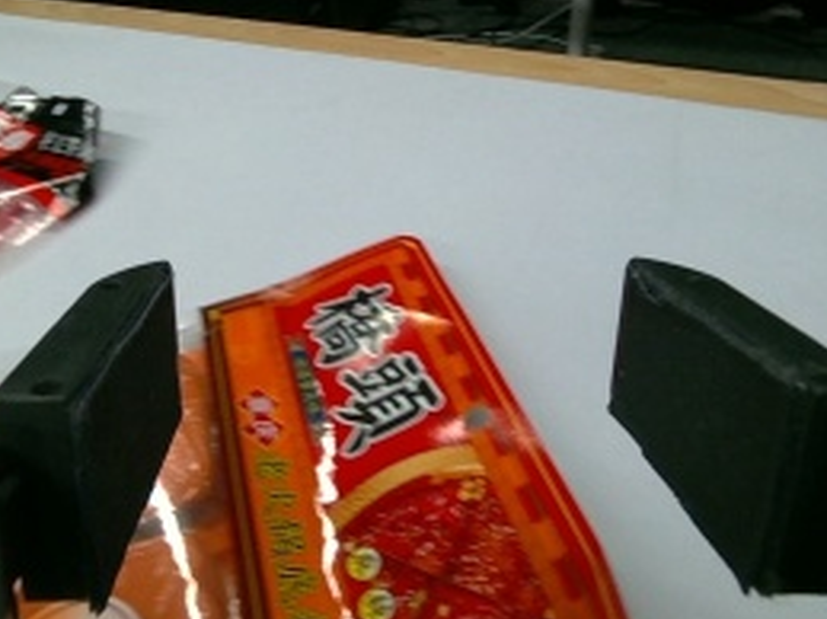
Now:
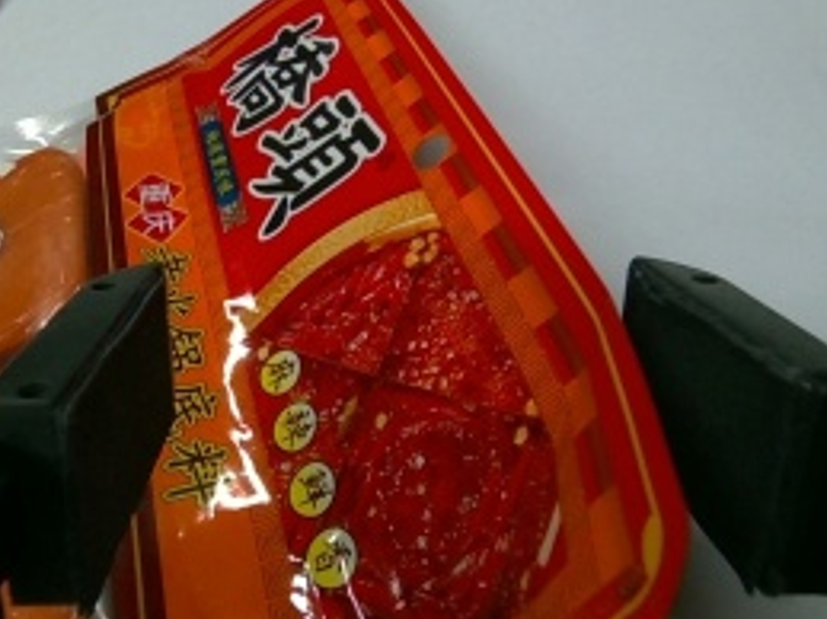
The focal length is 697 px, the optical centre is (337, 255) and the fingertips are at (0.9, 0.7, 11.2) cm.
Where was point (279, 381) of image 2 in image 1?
[362, 570]
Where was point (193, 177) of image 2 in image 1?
[287, 395]
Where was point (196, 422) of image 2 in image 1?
[304, 595]
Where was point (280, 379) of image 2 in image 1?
[363, 568]
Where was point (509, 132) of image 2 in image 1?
[533, 415]
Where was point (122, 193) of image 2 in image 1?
[236, 401]
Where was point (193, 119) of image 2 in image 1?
[284, 345]
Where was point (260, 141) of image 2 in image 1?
[340, 376]
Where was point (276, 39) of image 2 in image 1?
[352, 295]
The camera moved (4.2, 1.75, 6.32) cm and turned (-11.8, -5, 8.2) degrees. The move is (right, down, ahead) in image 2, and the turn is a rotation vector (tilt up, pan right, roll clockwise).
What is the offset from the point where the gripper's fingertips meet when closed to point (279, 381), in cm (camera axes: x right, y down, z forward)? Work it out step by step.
Match in image 1: (362, 570)
Lens distortion: small
With the camera's turn undone = (362, 570) rotated by (11.8, 5, -8.2) degrees = (452, 402)
Shift in x = 452 - 279 = 173 px
Pixels from centre = 452 - 337 = 115 px
Depth = (focal length * move right - pixels from centre * move ahead) / shift = (697 * 4.2 - 115 * 6.32) / 173 = (2927.4 - 726.8) / 173 = 2200.6 / 173 = 12.7 cm
Right of the camera = (x - centre x) * depth / focal length = (279 - 337) * 12.7 / 697 = -1.1 cm
Down from the camera = (y - centre y) * depth / focal length = (381 - 255) * 12.7 / 697 = 2.3 cm
Offset = (right, down, depth) - fingertips = (-1.1, 2.3, 12.7) - (0.9, 0.7, 11.2) = (-2.0, 1.6, 1.5) cm
Between the fingers? no
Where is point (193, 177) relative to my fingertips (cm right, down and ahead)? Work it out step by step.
Match in image 1: (287, 395)
Lens distortion: small
With the camera's turn undone = (287, 395) rotated by (11.8, 5, -8.2) degrees = (358, 251)
Shift in x = 358 - 193 = 165 px
Pixels from centre = 358 - 337 = 21 px
Depth = (focal length * move right - pixels from centre * move ahead) / shift = (697 * 4.2 - 21 * 6.32) / 165 = (2927.4 - 132.72) / 165 = 2794.68 / 165 = 16.9 cm
Right of the camera = (x - centre x) * depth / focal length = (193 - 337) * 16.9 / 697 = -3.5 cm
Down from the camera = (y - centre y) * depth / focal length = (177 - 255) * 16.9 / 697 = -1.9 cm
Offset = (right, down, depth) - fingertips = (-3.5, -1.9, 16.9) - (0.9, 0.7, 11.2) = (-4.4, -2.6, 5.7) cm
Between the fingers? no
